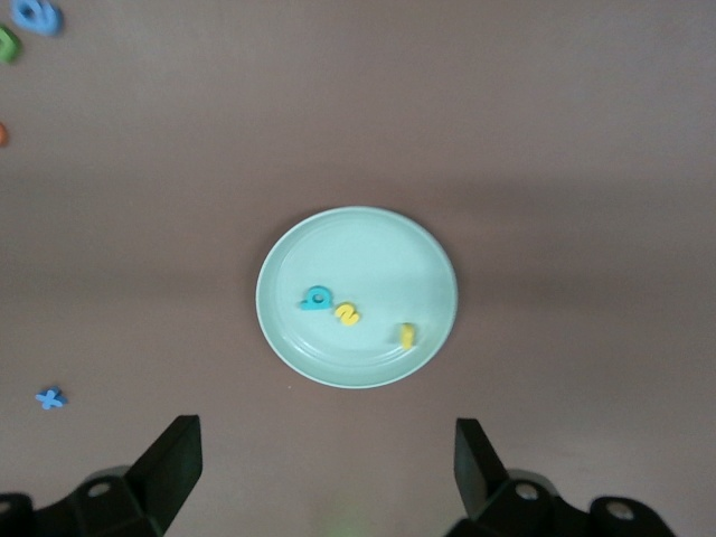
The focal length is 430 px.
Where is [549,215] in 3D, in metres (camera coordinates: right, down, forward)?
(0.186, -0.054, 0.424)

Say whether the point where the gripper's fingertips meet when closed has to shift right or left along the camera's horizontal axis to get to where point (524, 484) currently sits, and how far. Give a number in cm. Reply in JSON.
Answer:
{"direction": "right", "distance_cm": 5.1}

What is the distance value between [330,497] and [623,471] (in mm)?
373

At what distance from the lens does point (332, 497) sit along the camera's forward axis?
0.560 m

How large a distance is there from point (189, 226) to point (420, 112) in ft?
0.814

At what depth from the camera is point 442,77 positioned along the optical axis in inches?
14.93

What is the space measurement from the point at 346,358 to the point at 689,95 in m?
0.410

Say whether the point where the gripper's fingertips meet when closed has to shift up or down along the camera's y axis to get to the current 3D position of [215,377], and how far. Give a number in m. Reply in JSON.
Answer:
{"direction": "down", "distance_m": 0.063}

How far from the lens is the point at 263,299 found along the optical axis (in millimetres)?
436

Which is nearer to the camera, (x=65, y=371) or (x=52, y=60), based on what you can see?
(x=52, y=60)

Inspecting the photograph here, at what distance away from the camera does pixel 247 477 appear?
549 mm

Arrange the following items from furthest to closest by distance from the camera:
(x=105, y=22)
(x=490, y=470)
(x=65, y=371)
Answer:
(x=65, y=371) > (x=105, y=22) > (x=490, y=470)

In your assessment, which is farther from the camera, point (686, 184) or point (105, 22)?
point (686, 184)

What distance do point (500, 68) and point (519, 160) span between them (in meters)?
0.083

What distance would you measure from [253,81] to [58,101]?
0.587 ft

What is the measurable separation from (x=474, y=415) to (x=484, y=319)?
0.419ft

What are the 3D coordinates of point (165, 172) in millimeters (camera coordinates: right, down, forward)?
(-187, -93, 411)

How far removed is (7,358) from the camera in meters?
0.487

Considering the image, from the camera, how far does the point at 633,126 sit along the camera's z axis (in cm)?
39.3

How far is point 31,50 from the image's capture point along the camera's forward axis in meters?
0.373

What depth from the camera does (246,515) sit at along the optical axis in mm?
573

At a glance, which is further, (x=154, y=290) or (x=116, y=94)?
(x=154, y=290)

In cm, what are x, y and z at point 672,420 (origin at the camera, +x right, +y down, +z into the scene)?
(37.2, 17.9, 51.2)

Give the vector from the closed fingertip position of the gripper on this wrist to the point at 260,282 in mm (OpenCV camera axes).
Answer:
(-87, -48, 258)

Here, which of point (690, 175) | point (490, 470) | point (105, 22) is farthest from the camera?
point (690, 175)

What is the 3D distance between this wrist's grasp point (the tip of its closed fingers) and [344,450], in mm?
403

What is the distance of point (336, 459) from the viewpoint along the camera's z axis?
1.763 ft
